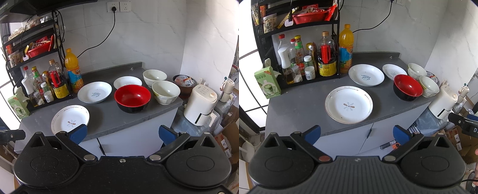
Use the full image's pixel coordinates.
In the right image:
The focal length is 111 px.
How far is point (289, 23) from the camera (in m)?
0.363
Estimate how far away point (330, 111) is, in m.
0.440
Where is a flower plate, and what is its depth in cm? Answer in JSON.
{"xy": [349, 104], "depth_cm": 49.3}
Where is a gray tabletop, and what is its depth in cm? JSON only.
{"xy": [302, 101], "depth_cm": 48.3}
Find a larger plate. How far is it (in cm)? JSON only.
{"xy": [366, 75], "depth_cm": 65.4}
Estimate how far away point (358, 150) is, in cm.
85.2
